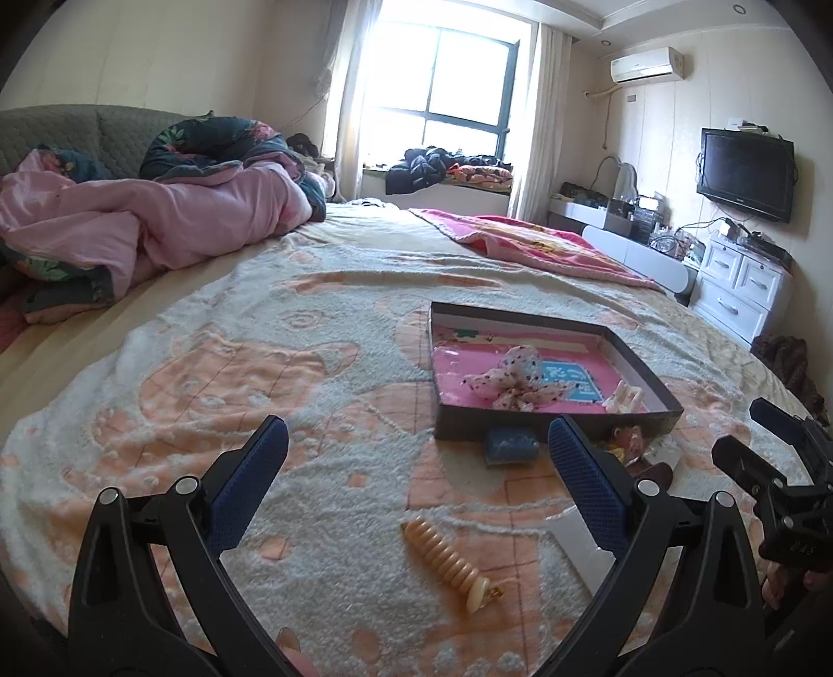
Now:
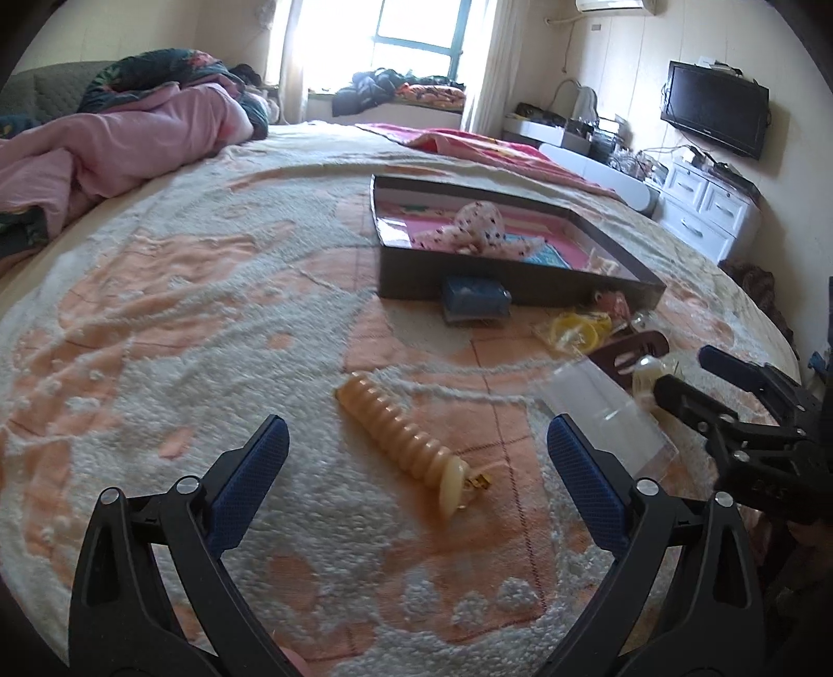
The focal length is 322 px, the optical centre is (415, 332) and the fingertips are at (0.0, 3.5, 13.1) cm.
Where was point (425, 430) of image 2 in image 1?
[463, 556]
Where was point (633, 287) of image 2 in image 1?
[650, 418]
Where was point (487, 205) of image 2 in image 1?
[529, 346]
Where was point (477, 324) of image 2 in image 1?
[511, 466]
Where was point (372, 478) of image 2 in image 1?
[424, 586]
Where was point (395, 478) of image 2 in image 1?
[439, 586]
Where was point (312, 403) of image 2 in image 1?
[385, 533]
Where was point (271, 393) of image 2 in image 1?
[354, 523]
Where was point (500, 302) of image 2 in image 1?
[531, 451]
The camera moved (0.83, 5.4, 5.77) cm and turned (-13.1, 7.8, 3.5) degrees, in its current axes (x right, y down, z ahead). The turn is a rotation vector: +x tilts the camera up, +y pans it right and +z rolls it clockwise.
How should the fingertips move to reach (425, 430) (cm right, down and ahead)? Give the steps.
Same point in image 1: (463, 556)
Lens distortion: too large to triangulate
Depth by eye: about 13.7 cm
Right of the camera = (x - centre x) * depth / focal length = (425 - 415) * 13.7 / 322 = 0.4 cm
Down from the camera = (y - centre y) * depth / focal length = (430 - 332) * 13.7 / 322 = 4.2 cm
Offset = (right, down, depth) - fingertips = (0.4, 4.2, 13.7) - (0.0, 3.5, 13.1) = (0.4, 0.7, 0.6) cm
Is that point where the fingertips would close? yes
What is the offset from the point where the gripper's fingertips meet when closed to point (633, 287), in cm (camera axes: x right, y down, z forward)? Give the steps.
Same point in image 1: (650, 418)
Lens distortion: too large to triangulate
Depth by eye: about 25.1 cm
Right of the camera: about 20.6 cm
Down from the camera: about -4.2 cm
Offset = (right, down, depth) - fingertips = (20.6, -4.2, 25.1) - (0.0, 3.5, 13.1) = (20.6, -7.7, 12.0) cm
Is that point where the fingertips would close? no
